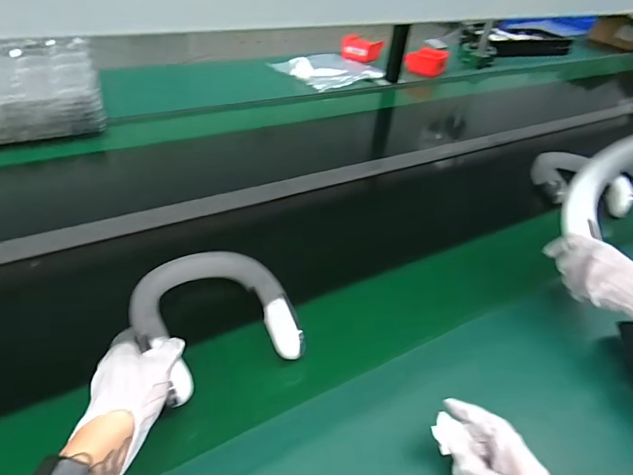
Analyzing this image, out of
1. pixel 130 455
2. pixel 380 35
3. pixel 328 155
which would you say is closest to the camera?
pixel 130 455

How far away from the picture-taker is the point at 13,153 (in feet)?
2.80

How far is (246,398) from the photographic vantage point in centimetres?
53.1

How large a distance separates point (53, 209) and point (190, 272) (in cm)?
71.1

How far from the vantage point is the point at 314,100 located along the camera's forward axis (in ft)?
4.19

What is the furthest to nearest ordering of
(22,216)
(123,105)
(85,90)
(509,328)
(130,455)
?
(123,105)
(22,216)
(85,90)
(509,328)
(130,455)

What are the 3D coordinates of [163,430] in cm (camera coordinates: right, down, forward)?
(-18.5, 23.4, 47.4)

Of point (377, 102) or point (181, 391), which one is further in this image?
point (377, 102)

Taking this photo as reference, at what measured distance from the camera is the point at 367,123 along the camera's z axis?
4.694 feet

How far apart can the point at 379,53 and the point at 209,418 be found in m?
1.51

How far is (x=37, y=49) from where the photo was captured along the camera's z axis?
1035 millimetres

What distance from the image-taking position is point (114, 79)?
40.73 inches

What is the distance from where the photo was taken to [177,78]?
1131mm

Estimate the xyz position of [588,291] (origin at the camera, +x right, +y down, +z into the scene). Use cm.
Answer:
(37.3, 7.4, 53.5)

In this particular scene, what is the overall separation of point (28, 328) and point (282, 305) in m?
0.40

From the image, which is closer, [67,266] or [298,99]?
[67,266]

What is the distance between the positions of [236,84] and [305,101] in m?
0.22

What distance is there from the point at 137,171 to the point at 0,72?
0.38 m

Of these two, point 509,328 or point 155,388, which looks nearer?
point 155,388

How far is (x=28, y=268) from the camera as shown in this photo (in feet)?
1.93

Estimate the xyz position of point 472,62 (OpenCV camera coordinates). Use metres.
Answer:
(0.656, -0.734, 1.635)

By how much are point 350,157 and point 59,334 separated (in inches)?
42.99

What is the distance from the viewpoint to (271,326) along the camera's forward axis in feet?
1.66
